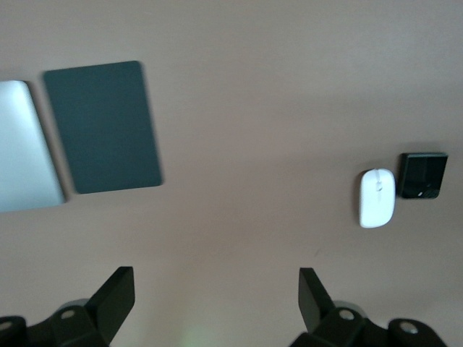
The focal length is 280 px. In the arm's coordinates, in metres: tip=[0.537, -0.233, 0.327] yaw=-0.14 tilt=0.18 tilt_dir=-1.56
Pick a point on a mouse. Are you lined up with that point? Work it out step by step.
Mouse: at (378, 181)
Where the gripper would land: (222, 161)
Offset right in the picture ≈ 0.271 m
Offset up in the picture ≈ -0.038 m
Picture right, in the arm's axes = (cos(yaw), sin(yaw)) = (cos(-0.14), sin(-0.14)) = (0.990, -0.140)
Picture up, in the arm's axes = (-sin(yaw), cos(yaw)) = (0.140, 0.990)
Move = offset right × picture right + offset up × picture up = 0.271 × (0.990, -0.140) + (-0.038) × (0.140, 0.990) = (0.263, -0.076) m
New position = tip + move = (0.537, -0.233) + (0.263, -0.076) = (0.800, -0.309) m
Distance to move = √(0.263² + (-0.076)²) = 0.274 m
Lined up (within 0.02 m)? 0.274 ≥ 0.02, so no
